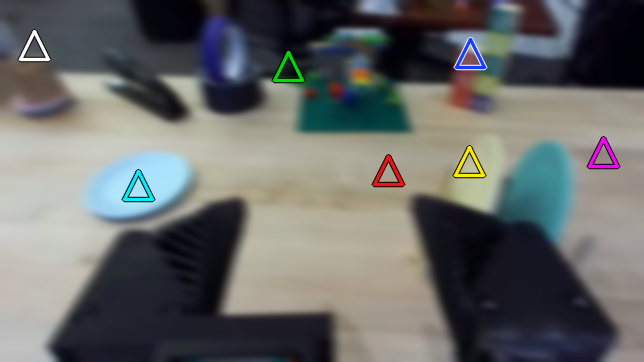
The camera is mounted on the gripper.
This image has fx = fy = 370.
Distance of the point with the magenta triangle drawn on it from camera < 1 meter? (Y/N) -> Y
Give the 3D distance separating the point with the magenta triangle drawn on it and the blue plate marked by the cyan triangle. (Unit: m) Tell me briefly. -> approx 0.586 meters
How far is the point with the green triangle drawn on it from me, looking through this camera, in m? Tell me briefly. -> Depth: 2.038 meters.
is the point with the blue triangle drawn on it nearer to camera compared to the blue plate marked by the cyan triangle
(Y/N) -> N
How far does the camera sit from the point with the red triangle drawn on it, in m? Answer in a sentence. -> It's roughly 0.454 meters from the lens.
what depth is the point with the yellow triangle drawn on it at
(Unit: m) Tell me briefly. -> 0.344 meters, roughly.
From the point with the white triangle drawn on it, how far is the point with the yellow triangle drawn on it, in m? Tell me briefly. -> Approximately 3.857 meters.
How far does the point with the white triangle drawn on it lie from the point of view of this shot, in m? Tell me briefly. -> 3.040 meters or so.
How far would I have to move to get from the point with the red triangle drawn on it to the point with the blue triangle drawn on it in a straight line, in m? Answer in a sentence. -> They're about 0.216 meters apart.
